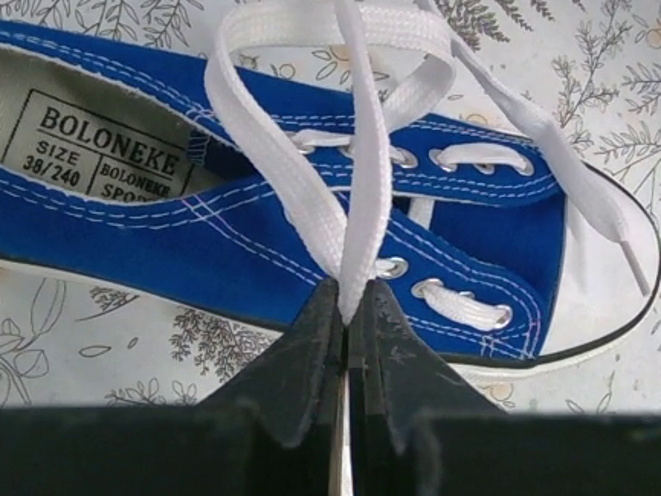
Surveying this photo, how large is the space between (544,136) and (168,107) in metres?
0.12

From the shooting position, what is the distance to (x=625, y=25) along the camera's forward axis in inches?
11.00

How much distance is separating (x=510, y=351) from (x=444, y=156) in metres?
0.07

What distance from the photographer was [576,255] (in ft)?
0.70

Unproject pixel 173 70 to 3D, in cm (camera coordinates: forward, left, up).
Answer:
(15.6, 3.7, 4.2)

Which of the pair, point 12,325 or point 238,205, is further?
point 12,325

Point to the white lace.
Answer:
(364, 145)

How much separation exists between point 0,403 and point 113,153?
0.299ft

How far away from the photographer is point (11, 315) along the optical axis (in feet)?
0.67

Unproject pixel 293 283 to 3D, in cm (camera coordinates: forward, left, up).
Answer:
(17.5, 0.9, -0.9)

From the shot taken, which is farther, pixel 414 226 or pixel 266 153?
pixel 414 226

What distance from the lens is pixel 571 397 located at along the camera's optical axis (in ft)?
0.86

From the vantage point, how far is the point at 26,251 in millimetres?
162

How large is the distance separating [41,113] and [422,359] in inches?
4.32

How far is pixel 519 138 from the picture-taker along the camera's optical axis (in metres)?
0.21

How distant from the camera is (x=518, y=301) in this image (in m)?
0.20

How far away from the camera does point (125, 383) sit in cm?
21.2

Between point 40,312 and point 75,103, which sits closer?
point 75,103
